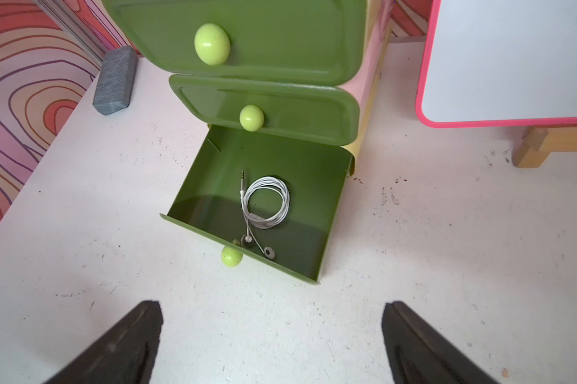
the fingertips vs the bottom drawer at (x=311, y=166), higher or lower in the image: Lower.
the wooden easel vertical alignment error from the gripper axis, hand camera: Up 1 in.
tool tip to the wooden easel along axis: 5 in.
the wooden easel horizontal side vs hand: Right.
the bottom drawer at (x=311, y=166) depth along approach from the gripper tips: 9 in.
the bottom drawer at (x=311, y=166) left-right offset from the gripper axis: Right 2 in.
